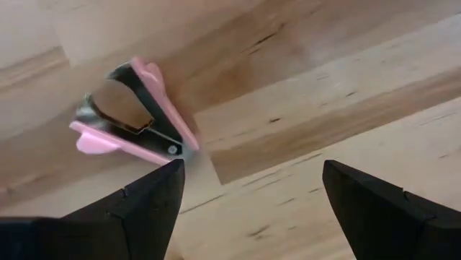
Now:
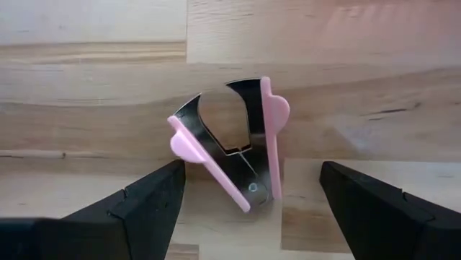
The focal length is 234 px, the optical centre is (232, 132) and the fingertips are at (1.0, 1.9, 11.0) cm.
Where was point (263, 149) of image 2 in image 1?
[165, 116]
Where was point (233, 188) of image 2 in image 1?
[157, 157]
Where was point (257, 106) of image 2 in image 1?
[139, 84]
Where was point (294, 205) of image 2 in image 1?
[216, 148]
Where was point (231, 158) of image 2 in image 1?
[144, 134]
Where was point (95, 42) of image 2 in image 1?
out of view
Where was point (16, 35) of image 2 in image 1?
out of view
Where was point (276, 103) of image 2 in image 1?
[149, 79]
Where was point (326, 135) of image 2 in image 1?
[219, 81]
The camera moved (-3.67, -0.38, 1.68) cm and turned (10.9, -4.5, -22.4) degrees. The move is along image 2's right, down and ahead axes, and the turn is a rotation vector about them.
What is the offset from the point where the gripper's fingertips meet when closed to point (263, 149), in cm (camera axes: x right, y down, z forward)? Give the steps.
Same point in image 1: (165, 116)
Lens distortion: small
Corrected for the turn = (165, 116) rotated by (-10.9, 4.5, 22.4) degrees = (187, 139)
Disparity in x = 187 - 263 = -76 px
Pixels from centre = 187 - 232 = -45 px
Depth = (focal length * move right - pixels from centre * move ahead) / disparity = (234 * (-3.67) - (-45) * 1.68) / (-76) = (-858.78 - (-75.6)) / (-76) = -783.18 / (-76) = 10.3 cm
Right of the camera = (x - centre x) * depth / focal length = (263 - 232) * 10.3 / 234 = 1.4 cm
Down from the camera = (y - centre y) * depth / focal length = (149 - 132) * 10.3 / 234 = 0.7 cm
Offset = (right, down, depth) - fingertips = (1.4, 0.7, 10.3) - (1.0, 1.9, 11.0) = (0.4, -1.2, -0.7) cm
Between the fingers? maybe
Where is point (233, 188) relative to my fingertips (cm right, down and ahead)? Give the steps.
Same point in image 1: (157, 157)
Lens distortion: small
Corrected for the turn = (157, 157) rotated by (-10.9, 4.5, 22.4) degrees = (162, 174)
Disparity in x = 162 - 233 = -71 px
Pixels from centre = 162 - 232 = -70 px
Depth = (focal length * move right - pixels from centre * move ahead) / disparity = (234 * (-3.67) - (-70) * 1.68) / (-71) = (-858.78 - (-117.6)) / (-71) = -741.18 / (-71) = 10.4 cm
Right of the camera = (x - centre x) * depth / focal length = (233 - 232) * 10.4 / 234 = 0.0 cm
Down from the camera = (y - centre y) * depth / focal length = (188 - 132) * 10.4 / 234 = 2.5 cm
Offset = (right, down, depth) - fingertips = (0.0, 2.5, 10.4) - (1.0, 1.9, 11.0) = (-1.0, 0.6, -0.6) cm
Between the fingers? yes
